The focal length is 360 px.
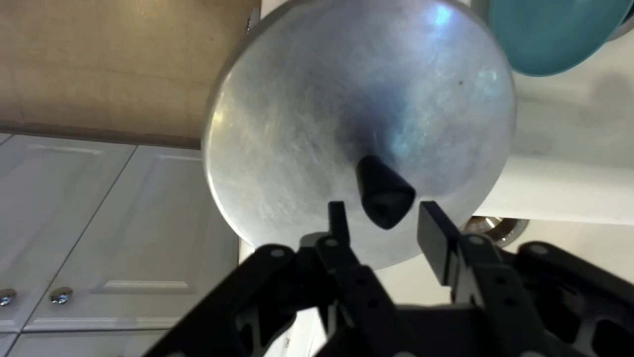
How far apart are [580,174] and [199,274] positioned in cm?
59.7

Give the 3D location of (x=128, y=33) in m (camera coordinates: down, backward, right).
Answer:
(-0.413, -1.017, -0.534)

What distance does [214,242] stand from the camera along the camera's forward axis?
745mm

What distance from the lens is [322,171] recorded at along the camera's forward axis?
16.8 cm

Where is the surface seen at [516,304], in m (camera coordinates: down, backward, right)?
(0.030, -0.088, 0.048)

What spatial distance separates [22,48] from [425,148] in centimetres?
124.1

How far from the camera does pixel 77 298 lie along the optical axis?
58.1 centimetres

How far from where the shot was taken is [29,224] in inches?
27.56

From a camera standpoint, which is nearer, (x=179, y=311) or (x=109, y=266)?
(x=179, y=311)

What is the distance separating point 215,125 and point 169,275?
58.3 cm

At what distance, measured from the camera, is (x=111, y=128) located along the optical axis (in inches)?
44.99

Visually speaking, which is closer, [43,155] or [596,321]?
[596,321]

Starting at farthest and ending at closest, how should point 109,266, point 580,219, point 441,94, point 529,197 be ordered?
point 109,266, point 580,219, point 529,197, point 441,94

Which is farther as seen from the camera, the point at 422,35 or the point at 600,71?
the point at 600,71

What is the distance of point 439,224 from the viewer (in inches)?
5.65

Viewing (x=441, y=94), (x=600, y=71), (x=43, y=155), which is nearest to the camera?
(x=441, y=94)

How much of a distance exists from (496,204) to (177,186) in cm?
79.3

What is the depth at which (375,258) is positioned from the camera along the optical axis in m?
0.198

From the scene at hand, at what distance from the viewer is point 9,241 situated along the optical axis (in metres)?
0.656

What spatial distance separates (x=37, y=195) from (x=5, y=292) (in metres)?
0.278

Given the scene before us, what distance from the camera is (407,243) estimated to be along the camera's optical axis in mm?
197

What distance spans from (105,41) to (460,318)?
1.201 m

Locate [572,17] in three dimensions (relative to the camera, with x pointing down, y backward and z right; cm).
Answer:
(-15.7, -34.8, 24.2)
